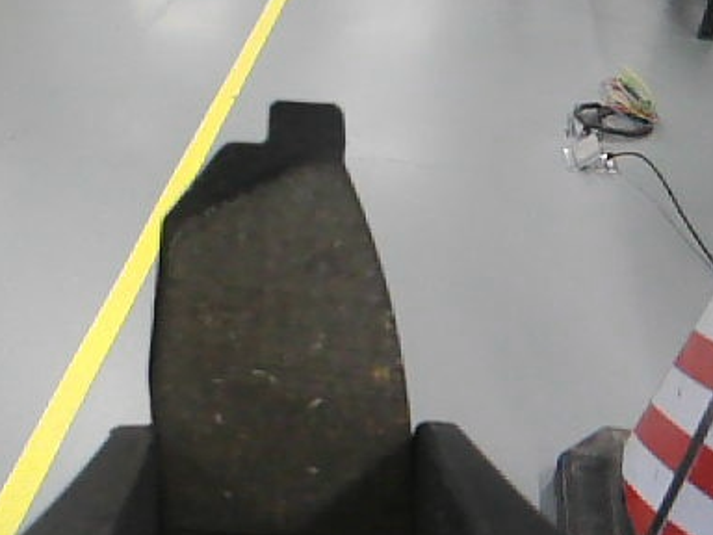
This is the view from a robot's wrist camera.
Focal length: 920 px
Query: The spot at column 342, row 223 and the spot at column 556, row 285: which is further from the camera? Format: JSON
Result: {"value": "spot at column 556, row 285"}
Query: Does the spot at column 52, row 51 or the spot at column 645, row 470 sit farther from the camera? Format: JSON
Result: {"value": "spot at column 52, row 51"}
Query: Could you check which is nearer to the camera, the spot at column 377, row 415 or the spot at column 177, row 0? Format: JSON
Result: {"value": "spot at column 377, row 415"}
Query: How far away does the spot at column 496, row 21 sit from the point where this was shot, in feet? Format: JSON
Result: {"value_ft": 9.8}
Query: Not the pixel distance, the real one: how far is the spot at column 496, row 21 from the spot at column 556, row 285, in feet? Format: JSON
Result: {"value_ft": 4.5}
